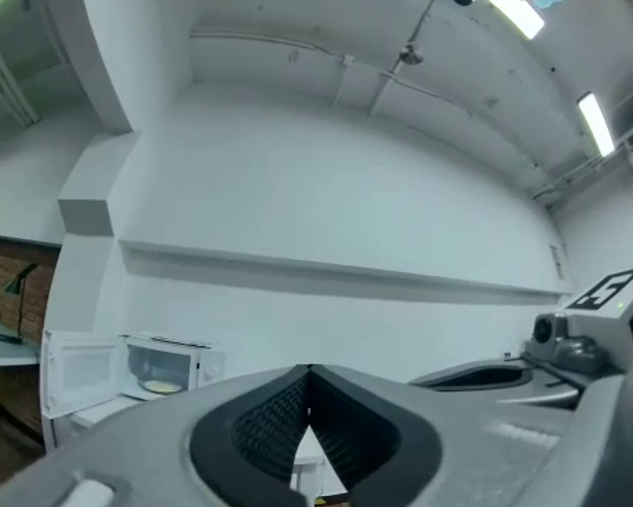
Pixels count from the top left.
Tell me the distance between the camera and point (379, 190). [millimetres]
The depth is 1470 millimetres.
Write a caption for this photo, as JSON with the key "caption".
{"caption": "A wide-angle view past dark gripper fingers toward a white wall and a small white appliance"}
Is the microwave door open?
Yes, it's open.
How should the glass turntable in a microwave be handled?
Grip it gently by the rim and keep it level, since it may be slippery or hot.
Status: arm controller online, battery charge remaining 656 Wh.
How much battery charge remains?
The battery has 656 Wh remaining.
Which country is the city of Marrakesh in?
Morocco
